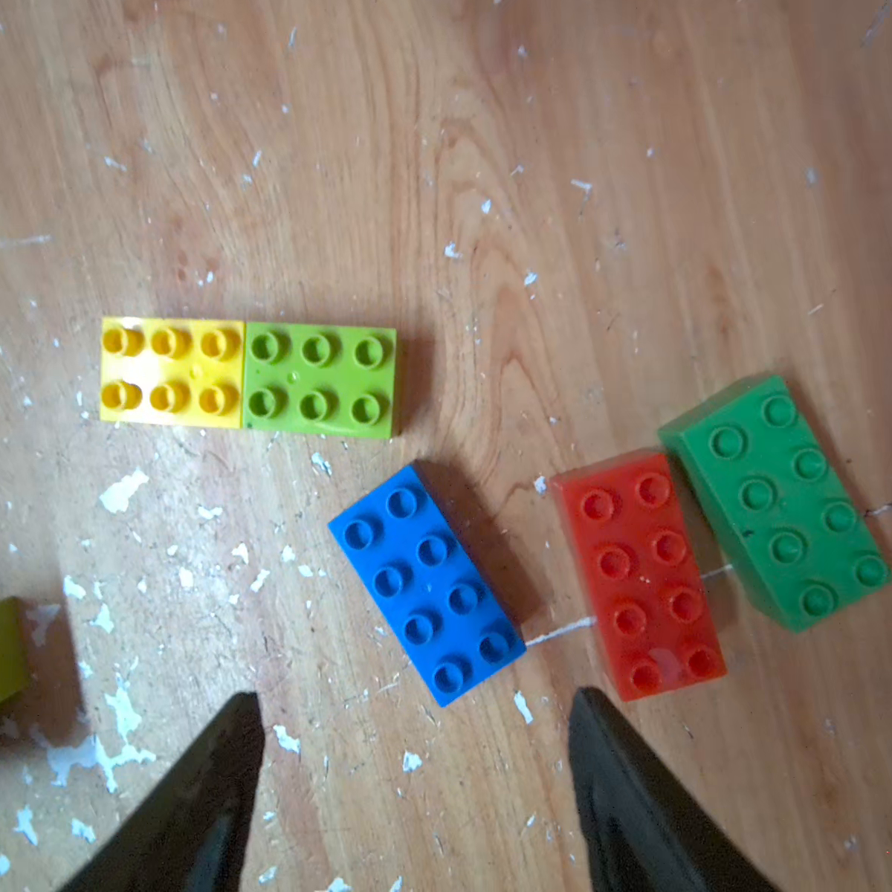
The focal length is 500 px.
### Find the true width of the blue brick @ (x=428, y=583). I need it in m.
The blue brick @ (x=428, y=583): about 0.032 meters.

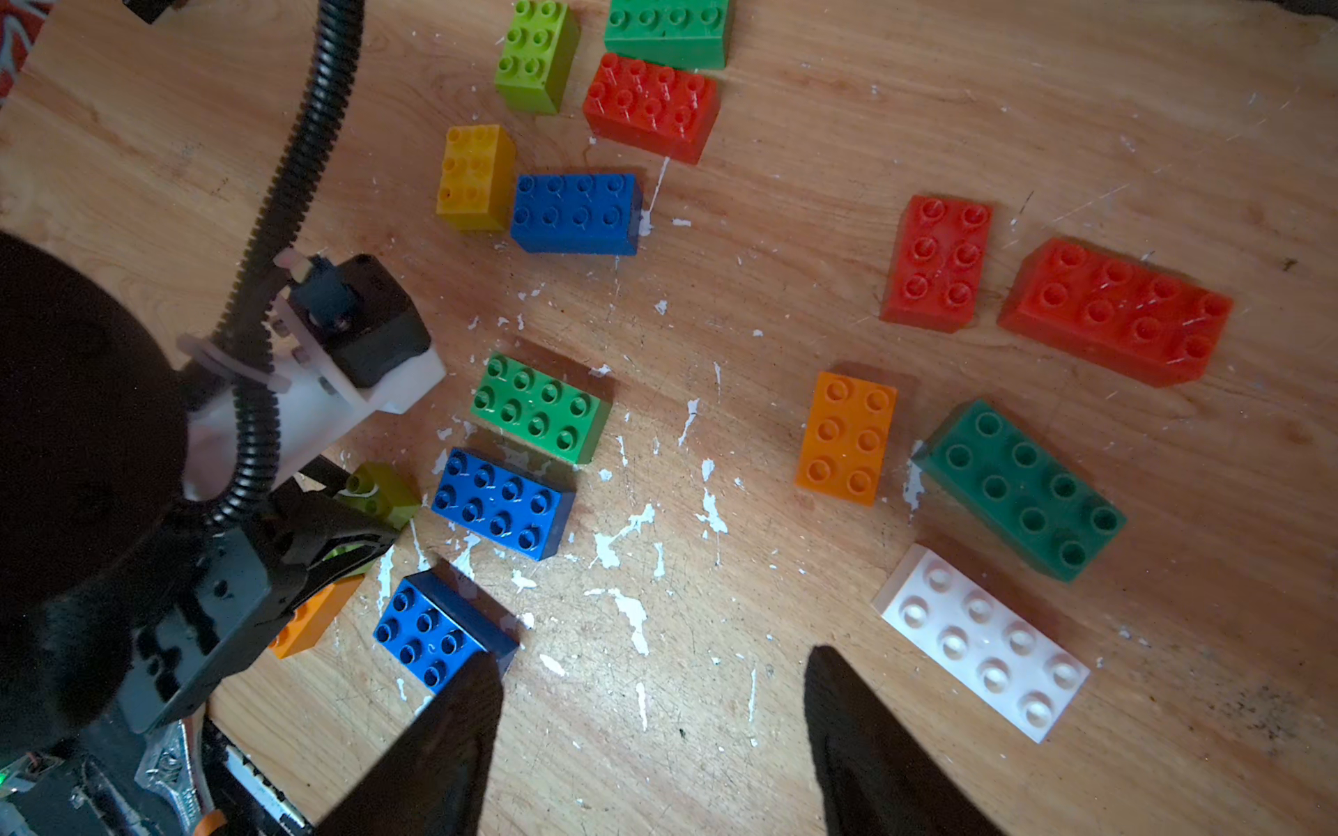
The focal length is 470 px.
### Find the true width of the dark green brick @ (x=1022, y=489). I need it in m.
The dark green brick @ (x=1022, y=489): about 0.035 meters.

